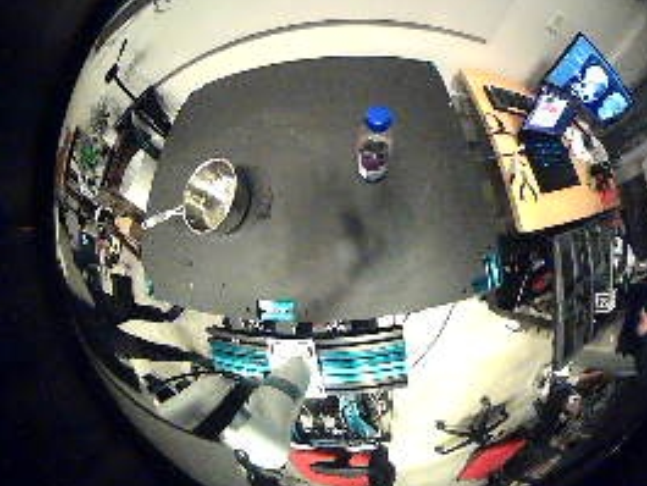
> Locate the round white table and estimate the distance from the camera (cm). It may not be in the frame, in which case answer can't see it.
can't see it
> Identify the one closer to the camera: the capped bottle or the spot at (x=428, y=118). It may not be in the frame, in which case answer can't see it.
Should be the capped bottle.
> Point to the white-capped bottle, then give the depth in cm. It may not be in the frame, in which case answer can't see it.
can't see it
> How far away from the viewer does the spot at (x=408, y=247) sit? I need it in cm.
Looks like 38.6 cm.
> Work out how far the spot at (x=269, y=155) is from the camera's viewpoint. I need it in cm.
49.1 cm or so.
